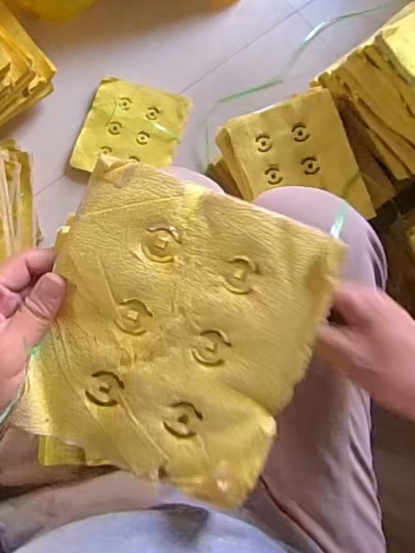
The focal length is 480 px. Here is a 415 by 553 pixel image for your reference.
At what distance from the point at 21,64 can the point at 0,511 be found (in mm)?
556

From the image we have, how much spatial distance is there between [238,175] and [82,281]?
0.464m

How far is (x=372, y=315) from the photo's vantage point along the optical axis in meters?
0.369

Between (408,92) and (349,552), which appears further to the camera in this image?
(408,92)

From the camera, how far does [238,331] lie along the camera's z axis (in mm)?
330

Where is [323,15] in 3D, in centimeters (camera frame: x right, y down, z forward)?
(22.1, -50.1, 88.8)

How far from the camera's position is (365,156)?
0.748 m

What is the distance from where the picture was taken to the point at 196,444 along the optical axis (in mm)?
341

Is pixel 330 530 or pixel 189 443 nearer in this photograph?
pixel 189 443

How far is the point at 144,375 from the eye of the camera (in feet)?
1.070

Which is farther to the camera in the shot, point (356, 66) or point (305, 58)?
point (305, 58)

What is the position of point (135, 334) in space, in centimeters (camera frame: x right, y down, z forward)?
(-4.9, 3.5, 31.9)

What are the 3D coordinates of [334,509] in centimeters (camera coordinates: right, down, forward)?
(9.5, 18.1, 46.5)

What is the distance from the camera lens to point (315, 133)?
27.76 inches

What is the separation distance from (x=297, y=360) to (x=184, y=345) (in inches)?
2.79

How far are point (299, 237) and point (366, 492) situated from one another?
27.2 centimetres

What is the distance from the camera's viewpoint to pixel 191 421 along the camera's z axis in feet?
1.113

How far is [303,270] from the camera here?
12.73 inches

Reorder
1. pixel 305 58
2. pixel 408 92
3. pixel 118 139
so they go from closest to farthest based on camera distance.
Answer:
pixel 408 92 → pixel 118 139 → pixel 305 58

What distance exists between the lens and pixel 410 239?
75.4 centimetres

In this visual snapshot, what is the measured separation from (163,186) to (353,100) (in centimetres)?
50.9

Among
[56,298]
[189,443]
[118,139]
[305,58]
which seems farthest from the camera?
[305,58]

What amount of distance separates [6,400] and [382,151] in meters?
0.628
